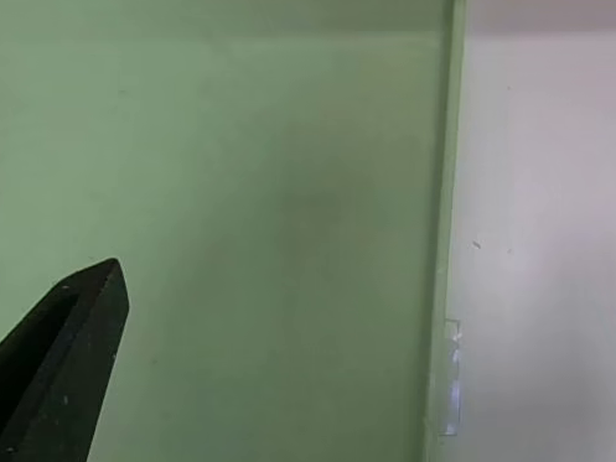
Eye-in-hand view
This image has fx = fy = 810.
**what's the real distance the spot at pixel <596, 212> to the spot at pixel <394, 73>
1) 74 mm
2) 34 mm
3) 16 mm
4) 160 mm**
1

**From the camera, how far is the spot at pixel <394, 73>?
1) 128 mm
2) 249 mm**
2

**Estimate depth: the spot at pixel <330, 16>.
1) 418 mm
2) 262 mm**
2

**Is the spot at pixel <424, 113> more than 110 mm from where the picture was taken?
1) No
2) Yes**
2

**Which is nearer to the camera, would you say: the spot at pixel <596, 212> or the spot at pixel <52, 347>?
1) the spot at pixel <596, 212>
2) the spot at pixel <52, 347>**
2

